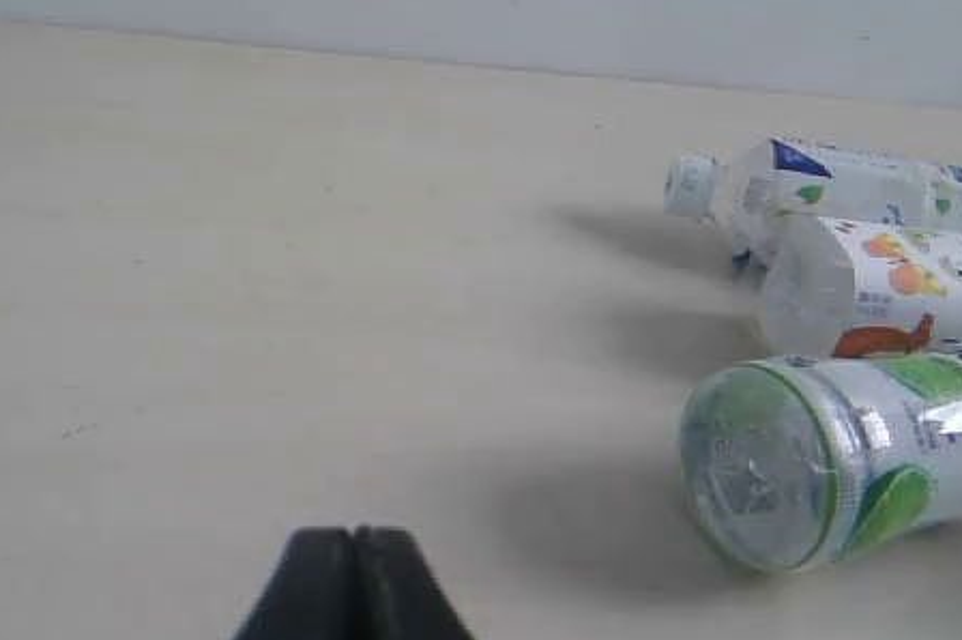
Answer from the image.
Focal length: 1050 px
Prompt: Is the bottle near x=814, y=462 leftward or rightward of the gripper? Tell me briefly.
Response: Right, that's it.

Prompt: The bottle near x=814, y=462: still ahead of the fingertips after they advance 0.13m in the direction they face? Answer yes or no.
Response: Yes

